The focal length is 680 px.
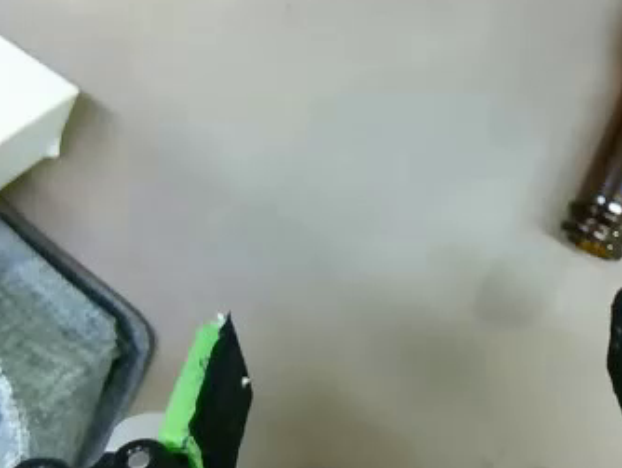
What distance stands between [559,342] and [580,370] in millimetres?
14

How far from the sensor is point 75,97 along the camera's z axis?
27.1cm

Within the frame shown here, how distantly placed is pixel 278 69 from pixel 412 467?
16.0 cm

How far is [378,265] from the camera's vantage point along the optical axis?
25.0cm

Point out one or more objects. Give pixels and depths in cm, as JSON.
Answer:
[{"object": "tabletop", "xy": [358, 174], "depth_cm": 25.3}]

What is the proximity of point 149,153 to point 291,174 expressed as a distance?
0.06 meters

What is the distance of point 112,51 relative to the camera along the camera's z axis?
27.1cm

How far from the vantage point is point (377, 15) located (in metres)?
0.26

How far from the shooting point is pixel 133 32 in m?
0.27

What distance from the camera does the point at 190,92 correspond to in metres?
0.27

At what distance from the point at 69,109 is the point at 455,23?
0.16m

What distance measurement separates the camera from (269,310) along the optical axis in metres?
0.26

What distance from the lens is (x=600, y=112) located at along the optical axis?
242 millimetres

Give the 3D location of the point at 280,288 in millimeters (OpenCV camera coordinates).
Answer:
(-12, 20, 255)

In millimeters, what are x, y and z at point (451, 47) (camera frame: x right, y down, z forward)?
(53, -71, 250)
